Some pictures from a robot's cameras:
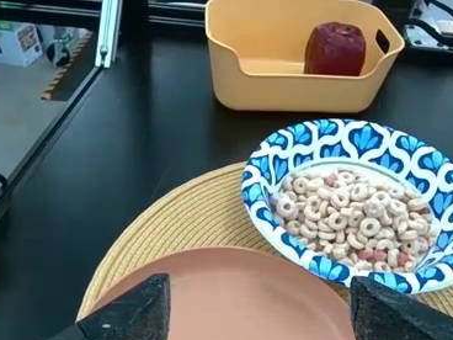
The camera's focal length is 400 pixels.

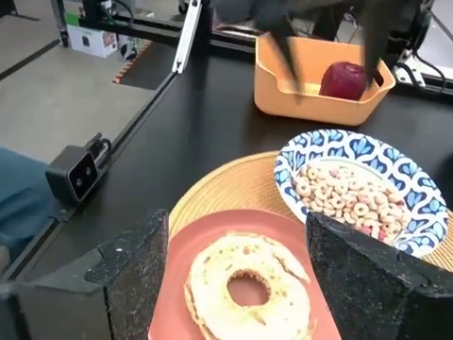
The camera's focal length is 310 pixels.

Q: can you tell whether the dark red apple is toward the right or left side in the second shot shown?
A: right
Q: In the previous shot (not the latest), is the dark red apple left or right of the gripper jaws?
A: right
